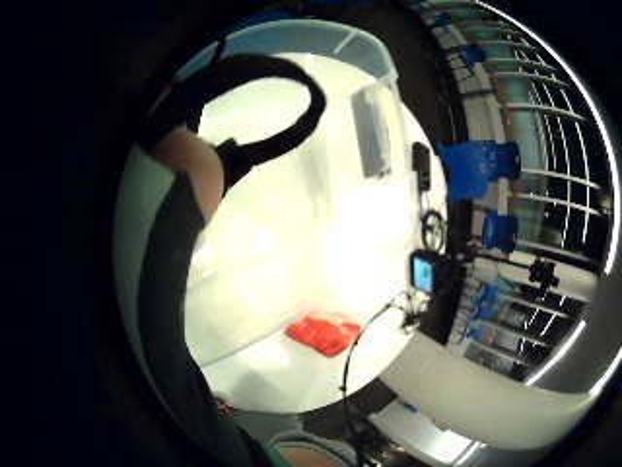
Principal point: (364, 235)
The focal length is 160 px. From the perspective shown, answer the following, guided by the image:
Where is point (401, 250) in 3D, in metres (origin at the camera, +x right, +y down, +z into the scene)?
(0.100, 0.040, 0.428)

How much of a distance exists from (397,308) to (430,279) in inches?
5.84

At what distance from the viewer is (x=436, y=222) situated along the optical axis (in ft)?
1.754

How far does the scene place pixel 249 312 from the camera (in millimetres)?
200

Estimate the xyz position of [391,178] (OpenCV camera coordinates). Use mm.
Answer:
(65, -137, 364)

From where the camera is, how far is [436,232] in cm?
54.4

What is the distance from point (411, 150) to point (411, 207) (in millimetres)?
165

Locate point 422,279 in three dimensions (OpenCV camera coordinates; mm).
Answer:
(172, 130, 443)

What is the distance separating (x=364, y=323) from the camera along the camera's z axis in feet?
1.272

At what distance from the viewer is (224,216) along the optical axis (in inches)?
6.64

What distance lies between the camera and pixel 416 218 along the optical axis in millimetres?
453

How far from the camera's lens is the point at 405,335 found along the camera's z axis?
1.855 feet

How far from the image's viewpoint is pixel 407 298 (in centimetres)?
49.8

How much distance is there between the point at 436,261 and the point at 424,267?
0.124ft

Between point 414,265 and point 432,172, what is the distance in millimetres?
332

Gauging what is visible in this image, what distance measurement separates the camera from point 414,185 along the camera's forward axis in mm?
427
